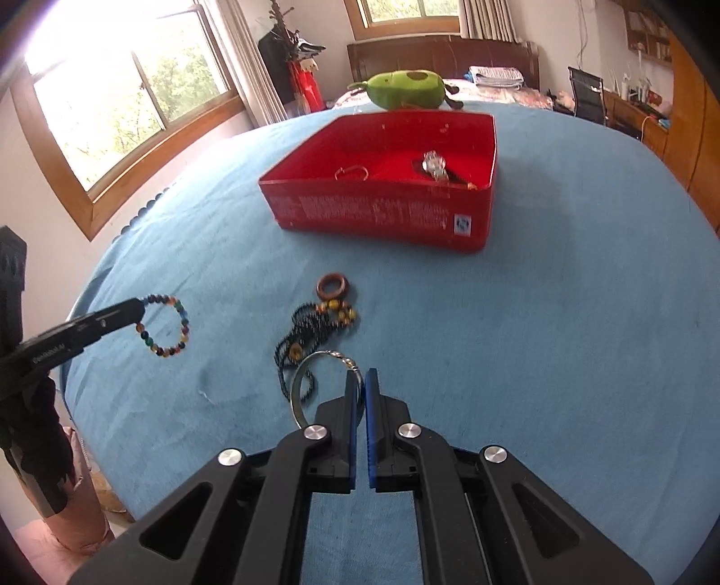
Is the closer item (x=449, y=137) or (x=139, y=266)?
(x=449, y=137)

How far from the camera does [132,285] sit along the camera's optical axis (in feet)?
1.192

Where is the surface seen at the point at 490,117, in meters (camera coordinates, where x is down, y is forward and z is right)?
(-0.265, 0.286, 0.182)

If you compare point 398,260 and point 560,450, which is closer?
point 560,450

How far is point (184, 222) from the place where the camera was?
437 mm

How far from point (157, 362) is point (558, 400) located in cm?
38.4

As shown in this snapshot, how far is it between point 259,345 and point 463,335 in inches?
6.71

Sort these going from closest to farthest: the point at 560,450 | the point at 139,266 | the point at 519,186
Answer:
the point at 560,450
the point at 519,186
the point at 139,266

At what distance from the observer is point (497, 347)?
184 mm

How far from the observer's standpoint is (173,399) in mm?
218

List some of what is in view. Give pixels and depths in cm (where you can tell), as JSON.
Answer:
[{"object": "red tin", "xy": [383, 216], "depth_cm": 24.9}, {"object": "thin silver bangle", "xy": [311, 383]}, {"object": "green plush toy", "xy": [405, 88], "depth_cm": 46.1}, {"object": "brown ring", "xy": [333, 287]}, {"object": "thin wire hoop", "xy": [351, 172]}, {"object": "watch", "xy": [434, 165], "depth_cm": 31.7}]

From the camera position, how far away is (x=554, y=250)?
0.716 ft

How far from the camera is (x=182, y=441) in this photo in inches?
7.51

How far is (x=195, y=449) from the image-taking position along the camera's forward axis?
0.608ft

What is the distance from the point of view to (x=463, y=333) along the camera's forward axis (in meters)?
0.197

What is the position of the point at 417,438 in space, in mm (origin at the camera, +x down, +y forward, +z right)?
(39, 74, 17)

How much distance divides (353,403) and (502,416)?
119 mm

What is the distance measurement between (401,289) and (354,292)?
4.1 cm
